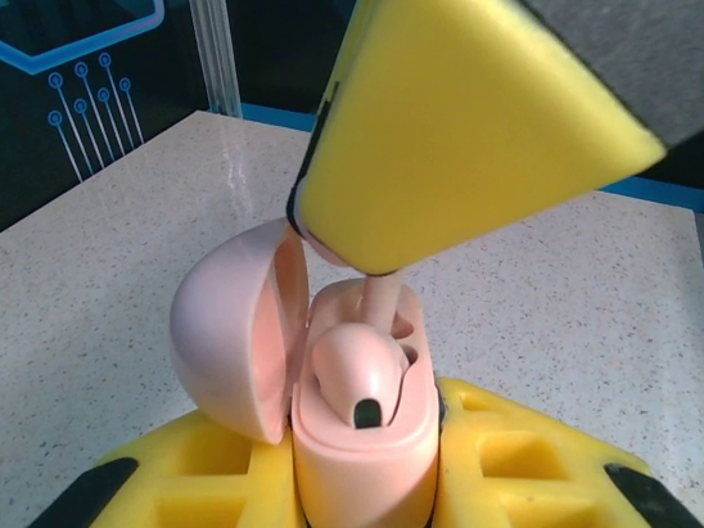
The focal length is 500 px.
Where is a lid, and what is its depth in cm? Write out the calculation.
Pixel: (240, 302)
Edges: (226, 425), (248, 230)
Size in the image = sqrt((248 - 226)^2 + (425 - 230)^2) = 196 px
Physical size: about 2.8 cm
Distance = focal length * physical size / size in the image = 500 * 2.8 / 196 = 7.1 cm
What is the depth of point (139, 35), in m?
0.664
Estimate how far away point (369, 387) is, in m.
0.066
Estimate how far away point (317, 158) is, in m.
0.061
